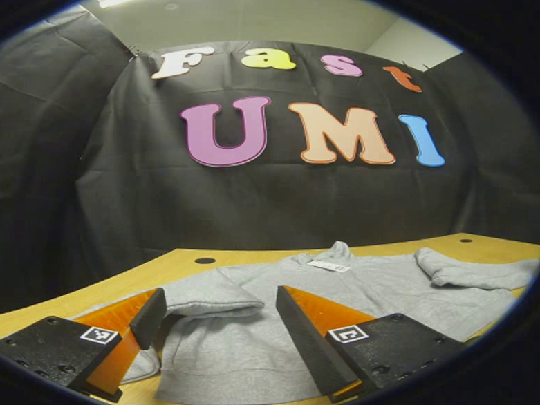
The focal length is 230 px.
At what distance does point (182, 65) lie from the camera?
63.5cm

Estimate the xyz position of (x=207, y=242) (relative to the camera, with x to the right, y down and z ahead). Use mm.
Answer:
(-180, 136, 619)

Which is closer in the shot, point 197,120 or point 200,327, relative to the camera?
point 200,327

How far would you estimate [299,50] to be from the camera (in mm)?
695

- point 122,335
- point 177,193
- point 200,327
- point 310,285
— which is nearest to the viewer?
point 122,335

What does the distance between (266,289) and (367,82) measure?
910 mm

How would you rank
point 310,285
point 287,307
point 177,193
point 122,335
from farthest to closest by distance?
1. point 177,193
2. point 310,285
3. point 287,307
4. point 122,335

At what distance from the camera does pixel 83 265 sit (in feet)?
1.671

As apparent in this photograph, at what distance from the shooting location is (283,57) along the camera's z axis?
691 millimetres

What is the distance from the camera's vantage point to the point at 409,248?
564 millimetres

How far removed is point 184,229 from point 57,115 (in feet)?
1.865

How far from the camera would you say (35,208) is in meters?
0.342

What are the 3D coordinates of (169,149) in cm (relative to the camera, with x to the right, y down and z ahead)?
(-30.1, -18.8, 60.5)

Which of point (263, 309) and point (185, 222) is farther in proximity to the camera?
point (185, 222)

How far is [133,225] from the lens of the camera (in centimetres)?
57.6

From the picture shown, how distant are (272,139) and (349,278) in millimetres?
475

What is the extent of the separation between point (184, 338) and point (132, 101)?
816mm

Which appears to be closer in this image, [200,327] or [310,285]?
[200,327]

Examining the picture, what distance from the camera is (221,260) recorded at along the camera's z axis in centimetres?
52.2

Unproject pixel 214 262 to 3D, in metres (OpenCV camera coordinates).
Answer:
(-0.127, 0.163, 0.492)

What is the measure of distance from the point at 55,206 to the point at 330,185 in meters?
0.842

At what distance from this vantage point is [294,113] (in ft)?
2.130

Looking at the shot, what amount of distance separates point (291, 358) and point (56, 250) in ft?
2.421
